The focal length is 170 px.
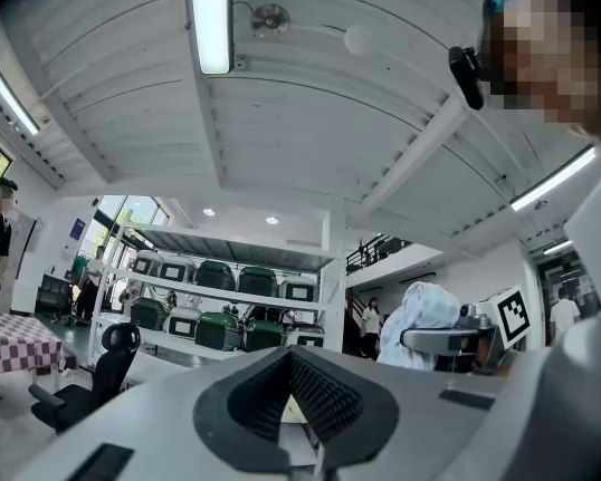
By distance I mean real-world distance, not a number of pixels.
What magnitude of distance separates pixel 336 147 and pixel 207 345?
6.705 ft

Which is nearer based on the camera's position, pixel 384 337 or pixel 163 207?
pixel 384 337

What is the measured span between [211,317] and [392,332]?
1186 mm

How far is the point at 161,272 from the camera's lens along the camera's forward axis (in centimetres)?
112.2

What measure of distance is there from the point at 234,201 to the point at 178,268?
1.11 metres

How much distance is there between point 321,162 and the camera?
175.8 centimetres

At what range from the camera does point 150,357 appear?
108.1 cm

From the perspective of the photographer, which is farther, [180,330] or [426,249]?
[426,249]

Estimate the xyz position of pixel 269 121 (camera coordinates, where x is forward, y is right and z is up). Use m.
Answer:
(1.360, -0.255, 1.088)

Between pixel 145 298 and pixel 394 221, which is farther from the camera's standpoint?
pixel 394 221

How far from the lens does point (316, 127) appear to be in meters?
1.41

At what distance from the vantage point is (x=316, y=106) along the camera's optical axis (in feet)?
4.03

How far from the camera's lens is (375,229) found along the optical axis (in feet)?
7.51

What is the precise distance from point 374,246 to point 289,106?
455.4cm

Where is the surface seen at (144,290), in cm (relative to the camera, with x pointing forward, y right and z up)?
(133.5, -168.2, -50.9)

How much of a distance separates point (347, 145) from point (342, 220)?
854 mm

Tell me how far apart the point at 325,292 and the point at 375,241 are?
4031mm

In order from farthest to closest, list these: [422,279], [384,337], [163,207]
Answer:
[163,207], [422,279], [384,337]

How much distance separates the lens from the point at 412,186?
73.82 inches

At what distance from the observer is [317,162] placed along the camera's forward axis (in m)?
1.77

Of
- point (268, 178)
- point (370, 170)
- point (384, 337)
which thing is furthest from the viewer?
point (268, 178)

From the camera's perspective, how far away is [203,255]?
164.1cm

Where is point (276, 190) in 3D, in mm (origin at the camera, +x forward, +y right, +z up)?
(2084, -295, 638)
